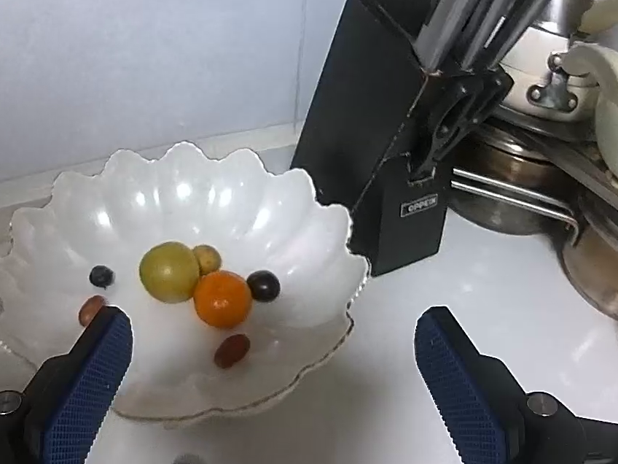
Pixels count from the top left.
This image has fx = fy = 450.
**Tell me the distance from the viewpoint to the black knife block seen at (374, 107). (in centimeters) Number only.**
33.1

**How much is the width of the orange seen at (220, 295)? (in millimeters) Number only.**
43

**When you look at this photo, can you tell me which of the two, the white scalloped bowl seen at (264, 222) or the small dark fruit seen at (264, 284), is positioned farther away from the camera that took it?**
white scalloped bowl

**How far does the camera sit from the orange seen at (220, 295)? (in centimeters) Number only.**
32.2

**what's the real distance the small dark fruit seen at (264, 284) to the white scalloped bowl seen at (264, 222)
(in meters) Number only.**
0.079

